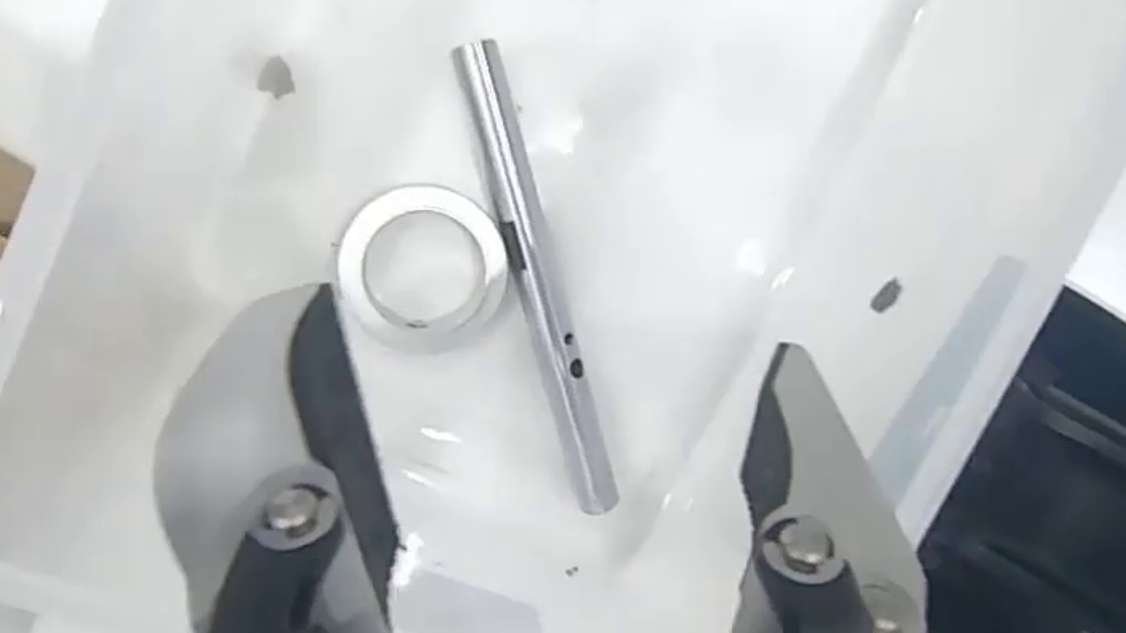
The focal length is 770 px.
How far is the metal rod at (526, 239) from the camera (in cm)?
25.5
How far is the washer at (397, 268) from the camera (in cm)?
24.1
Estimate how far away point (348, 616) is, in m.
0.093
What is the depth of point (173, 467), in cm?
10.1
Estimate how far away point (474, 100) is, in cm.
23.7
